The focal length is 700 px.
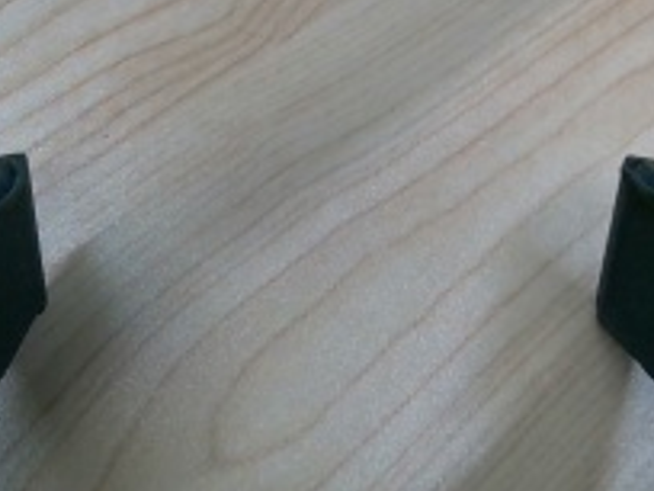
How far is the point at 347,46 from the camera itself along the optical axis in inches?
4.61

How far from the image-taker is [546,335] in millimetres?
102

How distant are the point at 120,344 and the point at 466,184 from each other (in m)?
0.06

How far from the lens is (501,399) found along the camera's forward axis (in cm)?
9.8

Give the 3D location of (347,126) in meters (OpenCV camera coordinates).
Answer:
(0.003, -0.019, 0.112)

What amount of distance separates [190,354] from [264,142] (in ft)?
0.12

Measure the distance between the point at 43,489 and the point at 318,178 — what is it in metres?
0.06

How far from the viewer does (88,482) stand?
3.52 inches

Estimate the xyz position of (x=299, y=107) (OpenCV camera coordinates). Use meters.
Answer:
(-0.005, -0.022, 0.112)

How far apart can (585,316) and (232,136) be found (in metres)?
0.06

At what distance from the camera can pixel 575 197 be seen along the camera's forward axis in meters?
0.11

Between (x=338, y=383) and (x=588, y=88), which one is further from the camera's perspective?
(x=588, y=88)

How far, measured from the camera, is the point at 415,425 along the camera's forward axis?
96 millimetres

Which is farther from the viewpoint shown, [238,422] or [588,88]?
[588,88]

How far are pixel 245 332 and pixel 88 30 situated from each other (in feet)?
0.19

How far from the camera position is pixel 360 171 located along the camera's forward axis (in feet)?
0.36

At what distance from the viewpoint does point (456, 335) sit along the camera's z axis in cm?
10.1

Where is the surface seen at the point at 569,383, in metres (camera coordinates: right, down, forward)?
(0.033, 0.019, 0.100)

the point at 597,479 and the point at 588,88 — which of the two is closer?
the point at 597,479

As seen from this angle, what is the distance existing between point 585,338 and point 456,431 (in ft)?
0.08

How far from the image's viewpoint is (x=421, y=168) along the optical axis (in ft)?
0.36
